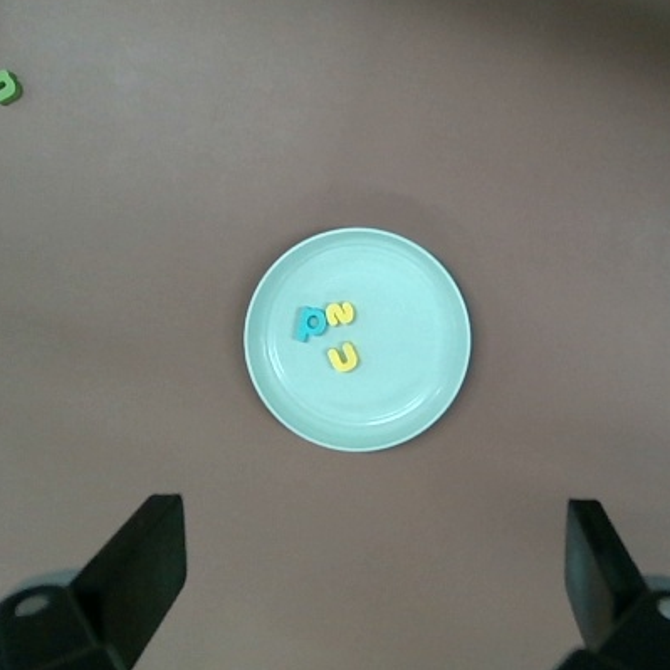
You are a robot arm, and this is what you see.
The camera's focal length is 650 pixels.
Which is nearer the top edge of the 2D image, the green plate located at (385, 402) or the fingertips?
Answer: the green plate located at (385, 402)
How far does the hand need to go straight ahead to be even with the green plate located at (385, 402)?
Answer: about 421 mm
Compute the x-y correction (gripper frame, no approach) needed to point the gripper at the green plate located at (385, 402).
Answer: 20 mm left, 104 mm down
